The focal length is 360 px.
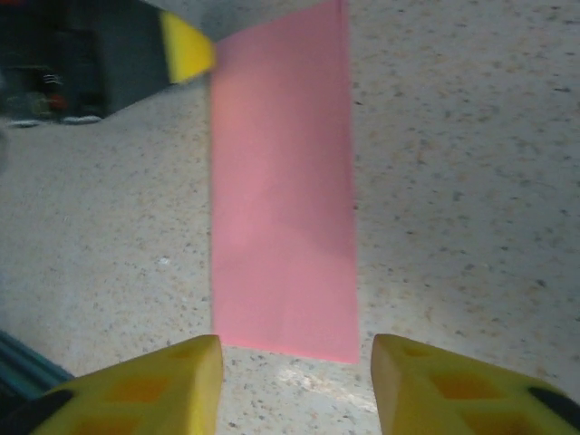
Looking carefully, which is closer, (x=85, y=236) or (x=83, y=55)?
(x=83, y=55)

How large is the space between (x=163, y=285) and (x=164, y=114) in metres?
0.130

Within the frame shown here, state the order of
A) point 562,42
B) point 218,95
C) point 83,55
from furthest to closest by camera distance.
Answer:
point 218,95 → point 83,55 → point 562,42

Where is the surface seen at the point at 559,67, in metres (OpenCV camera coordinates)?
(0.106, -0.061, 0.139)

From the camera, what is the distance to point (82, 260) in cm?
32.3

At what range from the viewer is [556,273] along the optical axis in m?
0.135

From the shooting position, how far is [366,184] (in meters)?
0.180

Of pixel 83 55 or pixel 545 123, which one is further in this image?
pixel 83 55

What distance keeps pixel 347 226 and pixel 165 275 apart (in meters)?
0.148

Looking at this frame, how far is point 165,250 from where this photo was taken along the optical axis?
0.261 meters

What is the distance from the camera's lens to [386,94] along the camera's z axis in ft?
0.581

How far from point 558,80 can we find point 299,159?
0.121 meters

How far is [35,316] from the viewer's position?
367 millimetres

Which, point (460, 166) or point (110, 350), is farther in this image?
point (110, 350)

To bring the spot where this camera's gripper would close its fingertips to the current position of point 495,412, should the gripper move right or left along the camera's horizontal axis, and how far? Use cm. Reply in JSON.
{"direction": "right", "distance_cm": 3.2}

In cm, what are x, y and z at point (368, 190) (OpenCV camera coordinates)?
(3.9, -1.5, 17.9)

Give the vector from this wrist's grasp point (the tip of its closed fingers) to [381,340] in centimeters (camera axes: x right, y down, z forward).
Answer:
(2.1, -0.5, -0.7)

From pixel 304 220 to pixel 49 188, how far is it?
1.029ft

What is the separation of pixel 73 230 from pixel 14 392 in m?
0.207

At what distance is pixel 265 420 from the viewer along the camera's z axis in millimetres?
204

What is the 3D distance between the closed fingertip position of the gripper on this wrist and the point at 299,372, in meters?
0.112

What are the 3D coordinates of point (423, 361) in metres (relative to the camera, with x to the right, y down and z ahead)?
(0.028, 0.029, 0.074)

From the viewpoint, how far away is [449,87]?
0.161 meters

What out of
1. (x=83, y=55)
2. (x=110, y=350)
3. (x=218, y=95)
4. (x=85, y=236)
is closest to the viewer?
(x=83, y=55)

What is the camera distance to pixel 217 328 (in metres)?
0.228

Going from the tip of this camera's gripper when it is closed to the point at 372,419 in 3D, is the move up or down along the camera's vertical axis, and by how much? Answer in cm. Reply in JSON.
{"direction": "down", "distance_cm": 6.1}
